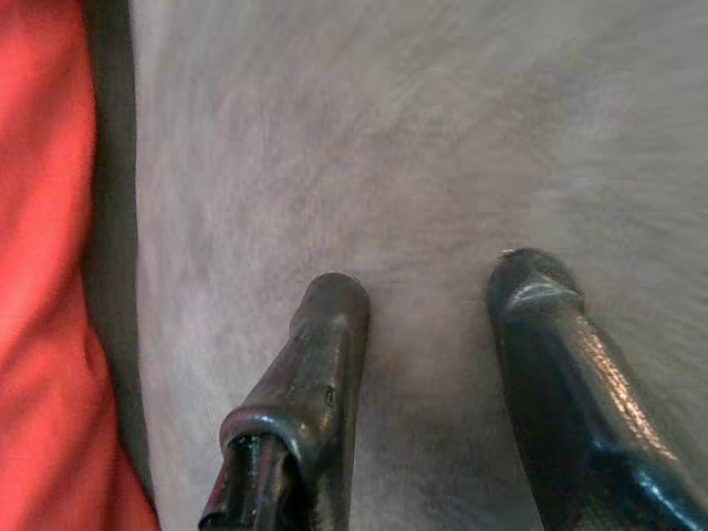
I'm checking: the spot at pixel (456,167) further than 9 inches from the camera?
no
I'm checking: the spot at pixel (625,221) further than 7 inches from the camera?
no
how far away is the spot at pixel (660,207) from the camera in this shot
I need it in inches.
approx. 3.2 inches
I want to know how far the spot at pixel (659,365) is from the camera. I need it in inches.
approx. 2.9 inches
